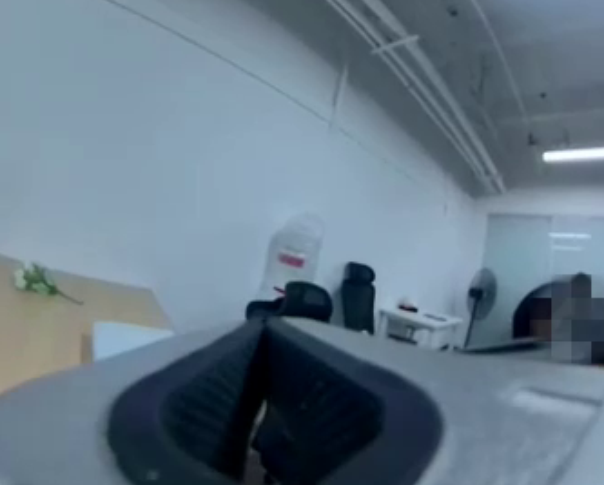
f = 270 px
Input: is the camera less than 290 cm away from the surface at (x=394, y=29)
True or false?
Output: true
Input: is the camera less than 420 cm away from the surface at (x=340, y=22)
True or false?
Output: true
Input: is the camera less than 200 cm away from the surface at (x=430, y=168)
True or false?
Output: false
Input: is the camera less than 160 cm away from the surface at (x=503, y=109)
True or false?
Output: false
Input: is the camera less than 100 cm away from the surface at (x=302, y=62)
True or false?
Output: false
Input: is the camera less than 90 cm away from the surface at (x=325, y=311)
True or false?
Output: false
